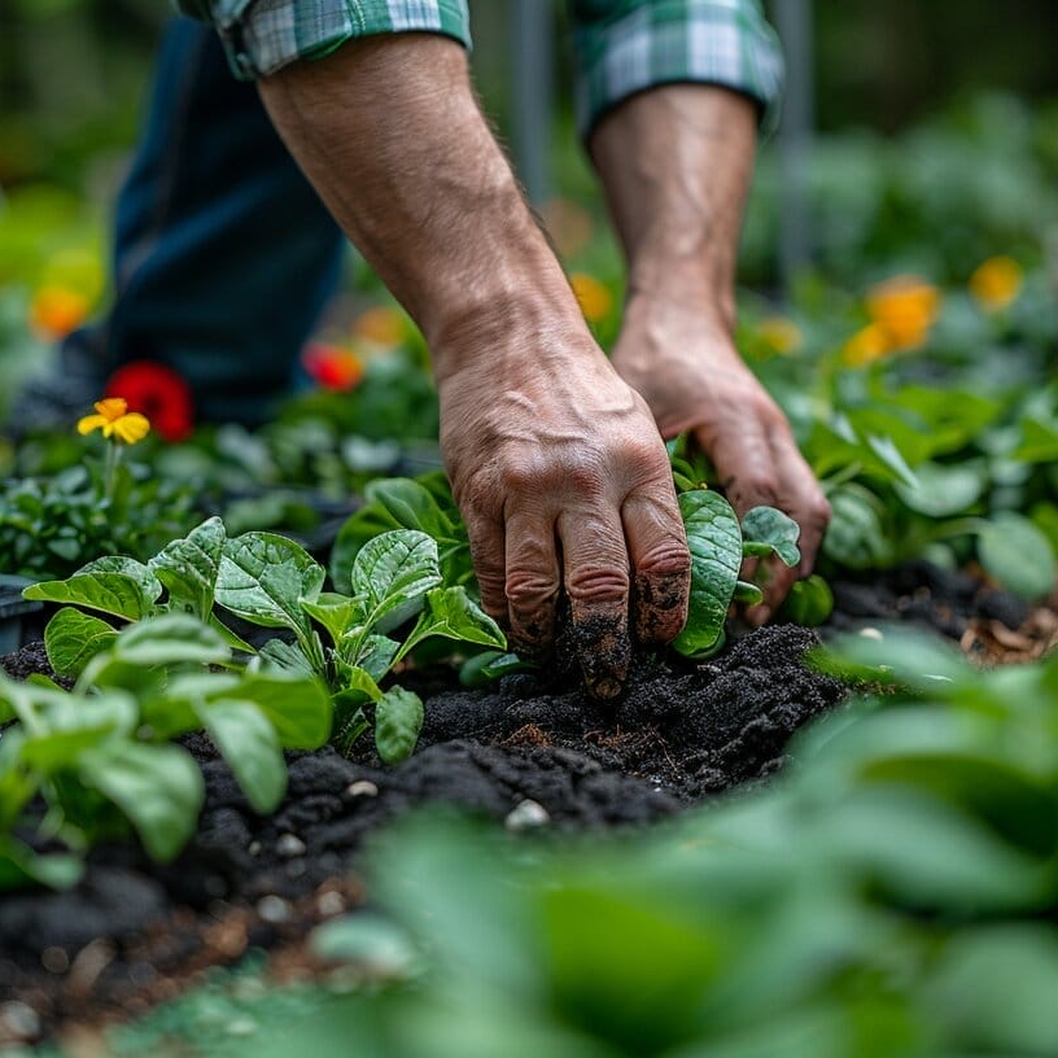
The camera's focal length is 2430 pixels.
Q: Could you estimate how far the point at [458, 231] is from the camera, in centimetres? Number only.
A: 118.3
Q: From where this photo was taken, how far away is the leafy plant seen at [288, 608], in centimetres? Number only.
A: 114.4
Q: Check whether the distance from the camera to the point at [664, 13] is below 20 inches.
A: no
